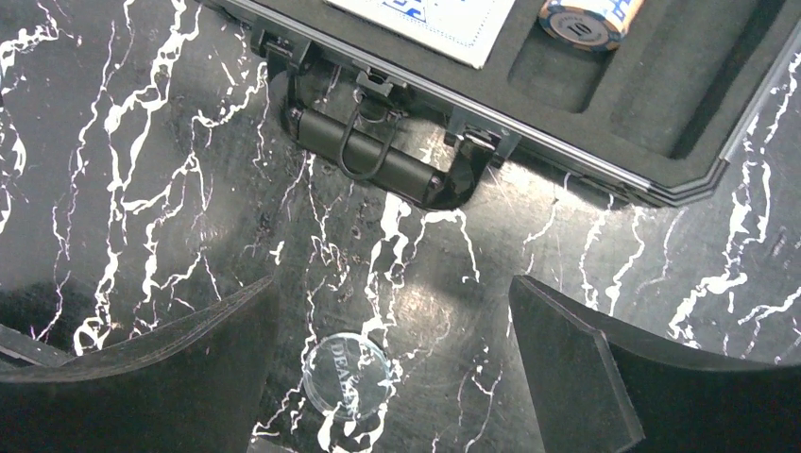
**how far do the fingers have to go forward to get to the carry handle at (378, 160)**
about 100 mm

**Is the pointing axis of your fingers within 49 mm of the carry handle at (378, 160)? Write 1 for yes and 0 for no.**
1

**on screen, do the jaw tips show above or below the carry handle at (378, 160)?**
below

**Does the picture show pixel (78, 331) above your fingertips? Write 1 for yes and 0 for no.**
0

